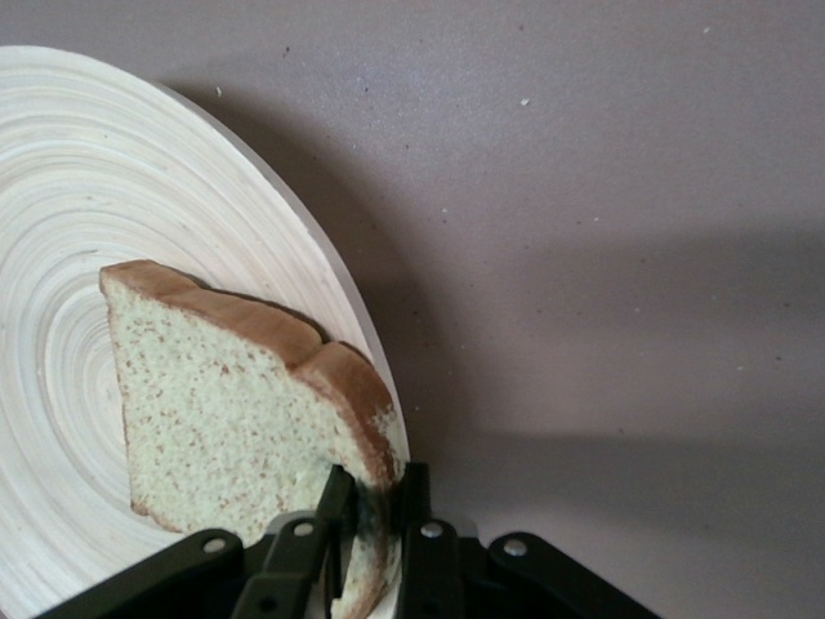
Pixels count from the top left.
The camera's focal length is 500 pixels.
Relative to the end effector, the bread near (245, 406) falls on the left.
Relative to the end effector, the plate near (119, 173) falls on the left.
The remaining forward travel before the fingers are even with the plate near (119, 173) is 3 centimetres.
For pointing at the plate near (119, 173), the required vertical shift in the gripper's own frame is up.
